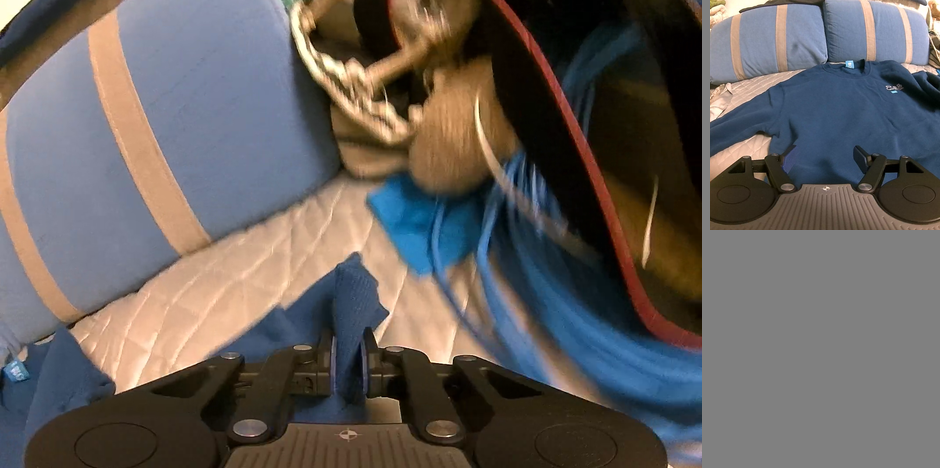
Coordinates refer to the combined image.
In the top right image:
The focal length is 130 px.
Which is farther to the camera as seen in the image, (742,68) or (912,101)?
(742,68)

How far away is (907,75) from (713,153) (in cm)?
60.4

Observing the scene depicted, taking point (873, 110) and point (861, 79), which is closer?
point (873, 110)

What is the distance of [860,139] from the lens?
227mm

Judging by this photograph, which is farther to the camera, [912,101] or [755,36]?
[755,36]

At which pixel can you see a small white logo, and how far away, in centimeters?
(894, 87), 36.7 centimeters

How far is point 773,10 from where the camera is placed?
15.03 inches

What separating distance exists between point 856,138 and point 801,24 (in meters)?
0.471

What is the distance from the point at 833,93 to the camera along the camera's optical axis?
344mm

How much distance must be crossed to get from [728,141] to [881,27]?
0.674 metres

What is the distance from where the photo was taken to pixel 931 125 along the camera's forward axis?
0.759ft

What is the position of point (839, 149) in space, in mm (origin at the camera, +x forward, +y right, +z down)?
(214, 25, 56)

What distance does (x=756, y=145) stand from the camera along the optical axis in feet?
0.790

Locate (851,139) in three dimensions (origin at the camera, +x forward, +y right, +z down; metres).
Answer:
(0.227, 0.047, 0.044)

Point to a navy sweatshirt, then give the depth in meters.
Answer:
(836, 110), 0.291 meters

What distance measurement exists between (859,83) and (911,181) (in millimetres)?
365

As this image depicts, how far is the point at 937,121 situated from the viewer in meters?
0.238

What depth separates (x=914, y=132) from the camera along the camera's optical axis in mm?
227

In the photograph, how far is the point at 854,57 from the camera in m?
0.515
